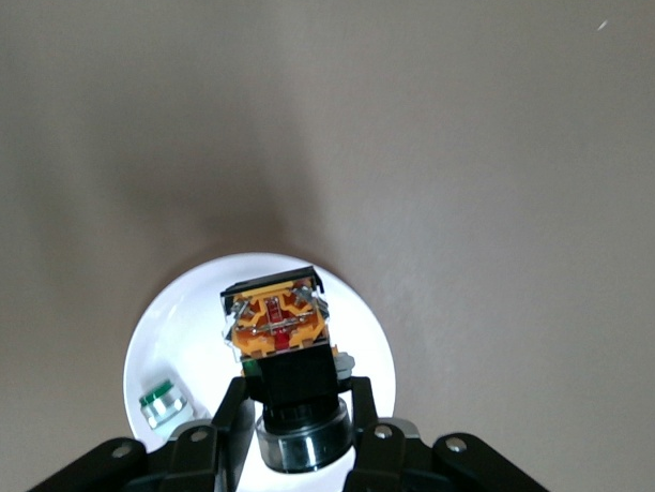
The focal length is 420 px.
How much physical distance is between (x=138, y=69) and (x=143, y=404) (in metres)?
0.223

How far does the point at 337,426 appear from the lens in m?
0.139

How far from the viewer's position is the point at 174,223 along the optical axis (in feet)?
0.943

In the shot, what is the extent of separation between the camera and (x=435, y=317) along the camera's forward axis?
294 mm

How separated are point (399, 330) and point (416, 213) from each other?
8.3cm

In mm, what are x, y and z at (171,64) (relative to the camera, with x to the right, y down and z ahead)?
(-106, -123, 279)

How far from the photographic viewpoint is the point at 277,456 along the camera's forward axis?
0.137 m

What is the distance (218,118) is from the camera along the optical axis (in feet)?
0.926

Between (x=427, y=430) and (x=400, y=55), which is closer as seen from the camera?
(x=400, y=55)

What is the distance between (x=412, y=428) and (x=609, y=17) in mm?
308

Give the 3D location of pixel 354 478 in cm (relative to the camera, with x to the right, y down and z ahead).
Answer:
(0.6, 5.1, 9.0)

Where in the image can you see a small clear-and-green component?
(163, 405)

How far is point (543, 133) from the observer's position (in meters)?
0.284

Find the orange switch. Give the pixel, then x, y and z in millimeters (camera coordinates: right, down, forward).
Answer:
[277, 322], at (-17, 26, 140)

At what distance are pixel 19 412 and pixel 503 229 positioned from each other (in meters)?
0.370

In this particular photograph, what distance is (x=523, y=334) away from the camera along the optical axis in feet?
0.968

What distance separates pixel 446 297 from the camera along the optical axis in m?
0.293

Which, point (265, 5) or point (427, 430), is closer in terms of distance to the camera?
point (265, 5)
